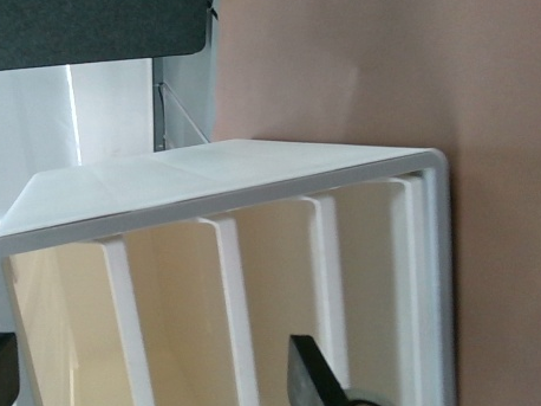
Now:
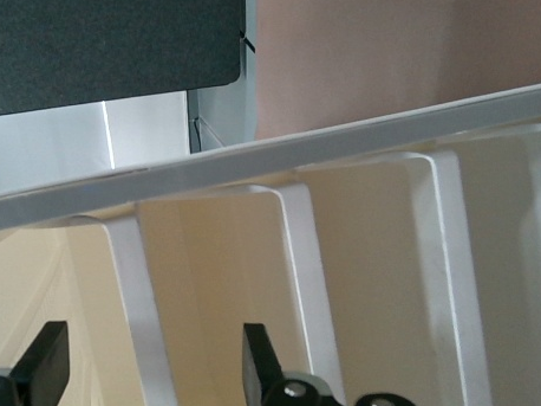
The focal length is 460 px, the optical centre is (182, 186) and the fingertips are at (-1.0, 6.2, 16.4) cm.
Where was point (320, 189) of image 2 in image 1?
[244, 219]
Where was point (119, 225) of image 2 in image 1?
[112, 245]
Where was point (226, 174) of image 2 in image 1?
[182, 214]
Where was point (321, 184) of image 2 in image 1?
[245, 215]
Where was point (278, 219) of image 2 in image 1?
[215, 240]
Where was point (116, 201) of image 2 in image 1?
[112, 232]
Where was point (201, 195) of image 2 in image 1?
[166, 226]
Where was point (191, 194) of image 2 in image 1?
[159, 225]
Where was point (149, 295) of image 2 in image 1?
[130, 288]
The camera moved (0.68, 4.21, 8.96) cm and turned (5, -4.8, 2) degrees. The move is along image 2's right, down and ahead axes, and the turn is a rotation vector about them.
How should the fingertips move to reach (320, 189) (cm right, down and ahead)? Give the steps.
In image 1: (244, 219)
Lens distortion: small
Corrected for the turn = (244, 219) rotated by (-5, 4.8, -2) degrees = (286, 258)
Disparity in y = 258 - 189 = 69 px
Pixels from centre = 258 - 186 = 72 px
Depth = (focal length × move down - pixels from centre × move ahead) / disparity = (460 × 4.21 - 72 × 8.96) / 69 = (1936.6 - 645.12) / 69 = 1291.48 / 69 = 18.7 cm
Right of the camera = (x - centre x) × depth / focal length = (320 - 182) × 18.7 / 460 = 5.6 cm
Down from the camera = (y - centre y) × depth / focal length = (189 - 186) × 18.7 / 460 = 0.1 cm
Offset = (right, down, depth) - fingertips = (5.6, 0.1, 18.7) - (-1.0, 6.2, 16.4) = (6.6, -6.1, 2.3) cm
Between the fingers? no
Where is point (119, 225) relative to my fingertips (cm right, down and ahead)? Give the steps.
In image 1: (112, 245)
Lens distortion: small
Corrected for the turn = (112, 245) rotated by (-5, 4.8, -2) degrees = (153, 287)
Disparity in y = 287 - 225 = 62 px
Pixels from centre = 287 - 186 = 101 px
Depth = (focal length × move down - pixels from centre × move ahead) / disparity = (460 × 4.21 - 101 × 8.96) / 62 = (1936.6 - 904.96) / 62 = 1031.64 / 62 = 16.6 cm
Right of the camera = (x - centre x) × depth / focal length = (119 - 182) × 16.6 / 460 = -2.3 cm
Down from the camera = (y - centre y) × depth / focal length = (225 - 186) × 16.6 / 460 = 1.4 cm
Offset = (right, down, depth) - fingertips = (-2.3, 1.4, 16.6) - (-1.0, 6.2, 16.4) = (-1.3, -4.8, 0.2) cm
Between the fingers? no
